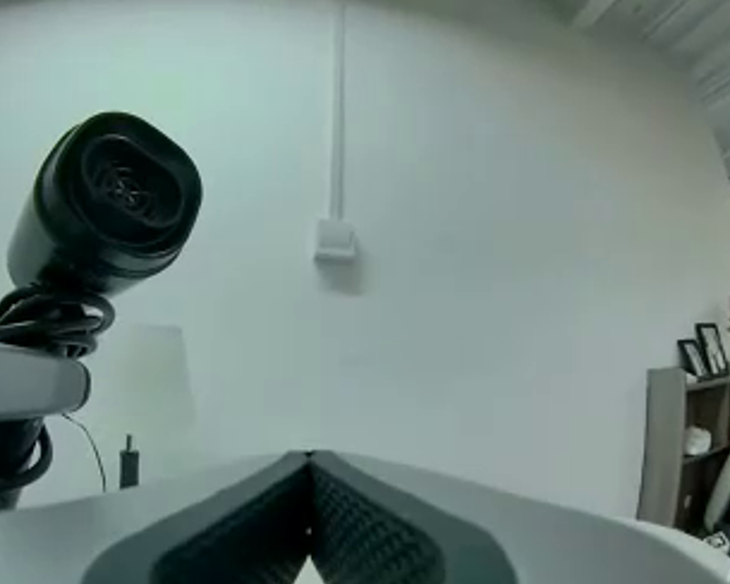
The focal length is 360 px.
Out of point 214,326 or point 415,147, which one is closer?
point 214,326

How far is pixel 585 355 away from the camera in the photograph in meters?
0.95

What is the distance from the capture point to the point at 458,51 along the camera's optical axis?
1.00 m

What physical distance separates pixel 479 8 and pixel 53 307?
4.936ft

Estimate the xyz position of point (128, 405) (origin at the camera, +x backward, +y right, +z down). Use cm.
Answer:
(-48.5, -36.6, 18.7)

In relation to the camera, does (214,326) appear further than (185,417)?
Yes

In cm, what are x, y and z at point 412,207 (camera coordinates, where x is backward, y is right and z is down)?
(-87.4, 12.0, -20.6)

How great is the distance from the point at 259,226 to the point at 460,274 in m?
0.49

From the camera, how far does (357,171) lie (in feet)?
2.79

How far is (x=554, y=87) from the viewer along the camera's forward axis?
1090 millimetres

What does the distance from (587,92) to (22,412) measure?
1609mm

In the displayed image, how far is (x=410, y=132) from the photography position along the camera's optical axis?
90.6cm

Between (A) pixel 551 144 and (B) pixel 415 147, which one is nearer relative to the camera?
(B) pixel 415 147

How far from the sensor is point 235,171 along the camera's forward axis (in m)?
0.77

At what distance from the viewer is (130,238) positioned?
11.5 centimetres

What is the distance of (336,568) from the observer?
94 millimetres

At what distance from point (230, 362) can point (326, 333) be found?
0.702 feet

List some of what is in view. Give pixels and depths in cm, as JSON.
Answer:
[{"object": "hair dryer", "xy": [113, 202], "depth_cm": 11.0}]
